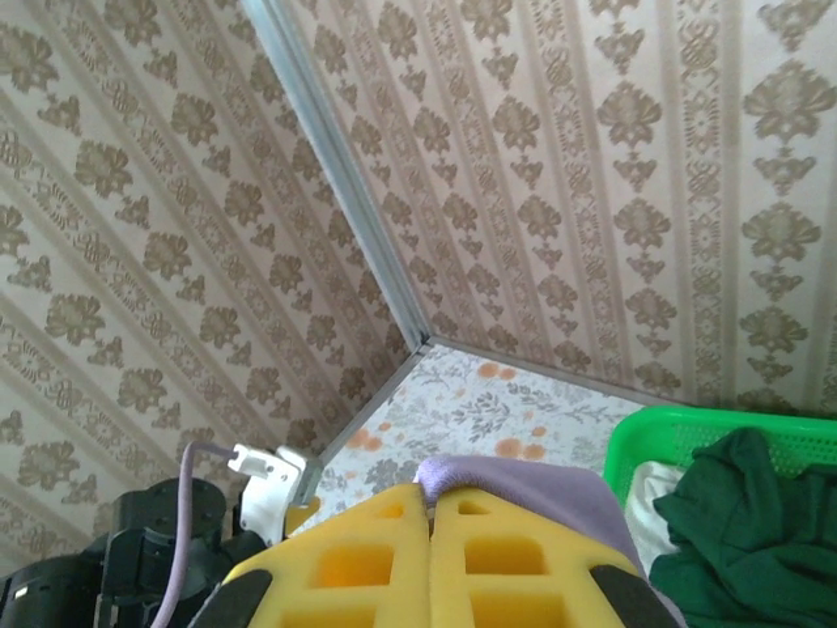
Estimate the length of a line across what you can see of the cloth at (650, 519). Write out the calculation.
True span ~ 12.7 cm
Opposite edges: (646, 572), (656, 462)
Apparent span = sqrt((656 - 646)**2 + (572 - 462)**2) = 110 px
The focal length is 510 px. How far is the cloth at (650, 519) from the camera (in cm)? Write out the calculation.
Distance from the camera = focal length * true span / apparent span = 510 * 12.7 / 110 = 58.9 cm
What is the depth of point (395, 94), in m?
0.730
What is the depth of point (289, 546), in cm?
6.9
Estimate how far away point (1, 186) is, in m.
0.574
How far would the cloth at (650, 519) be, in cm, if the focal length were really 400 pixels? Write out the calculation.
Distance from the camera = focal length * true span / apparent span = 400 * 12.7 / 110 = 46.2 cm
